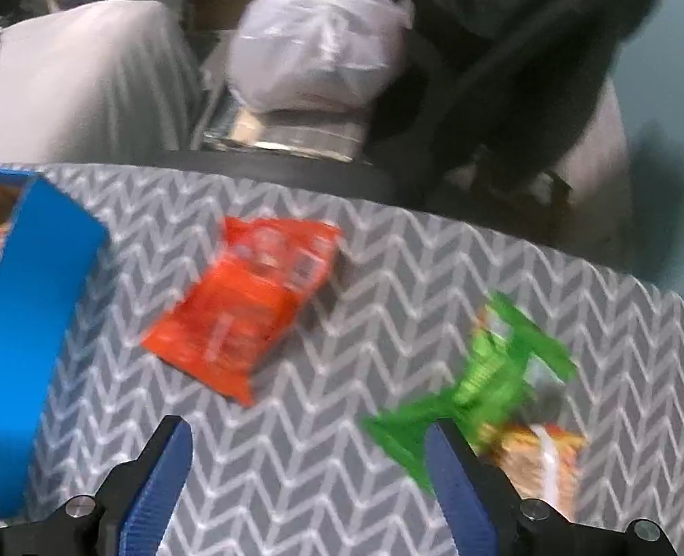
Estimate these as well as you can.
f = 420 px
**I want the one farther from the camera, pixel (606, 551) or pixel (68, 313).**
pixel (68, 313)

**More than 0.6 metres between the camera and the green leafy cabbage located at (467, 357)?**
not in view

**If you measured straight from the green packet located at (481, 390) to pixel (161, 480) with a ruler, what would you get in m?**
0.192

**Find a red packet. Give the pixel, then the depth in m.**
(244, 304), 0.279 metres

